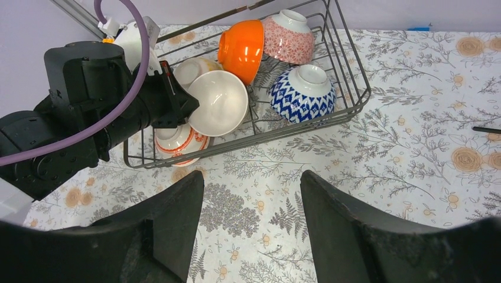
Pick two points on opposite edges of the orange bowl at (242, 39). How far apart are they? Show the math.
True span ≈ 9.6 cm
Edge pixels: (237, 76), (244, 20)
Apparent span = √((244 − 237)² + (76 − 20)²) = 56 px
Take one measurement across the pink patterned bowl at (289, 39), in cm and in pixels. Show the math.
True span ≈ 8.4 cm
Edge pixels: (264, 36), (313, 36)
Apparent span = 313 − 264 = 49 px
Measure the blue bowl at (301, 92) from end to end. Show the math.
True span ≈ 10.1 cm
Edge pixels: (270, 101), (333, 84)
Apparent span = √((333 − 270)² + (101 − 84)²) = 65 px
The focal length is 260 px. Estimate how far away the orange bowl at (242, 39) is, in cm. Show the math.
Depth = focal length × true span ÷ apparent span = 260 × 9.6 ÷ 56 = 44.6 cm
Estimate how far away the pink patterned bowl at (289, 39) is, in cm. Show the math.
Depth = focal length × true span ÷ apparent span = 260 × 8.4 ÷ 49 = 44.6 cm
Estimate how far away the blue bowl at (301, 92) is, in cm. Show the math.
Depth = focal length × true span ÷ apparent span = 260 × 10.1 ÷ 65 = 40.4 cm
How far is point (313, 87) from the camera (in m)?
0.381
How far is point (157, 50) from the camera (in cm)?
64.2
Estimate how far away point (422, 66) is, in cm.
44.9
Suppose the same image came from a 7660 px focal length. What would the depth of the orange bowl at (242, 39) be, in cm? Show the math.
Depth = focal length × true span ÷ apparent span = 7660 × 9.6 ÷ 56 = 1313.1 cm
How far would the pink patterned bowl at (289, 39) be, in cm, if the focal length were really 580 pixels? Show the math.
Depth = focal length × true span ÷ apparent span = 580 × 8.4 ÷ 49 = 99.4 cm
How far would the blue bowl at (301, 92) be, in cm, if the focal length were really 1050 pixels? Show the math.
Depth = focal length × true span ÷ apparent span = 1050 × 10.1 ÷ 65 = 163.2 cm
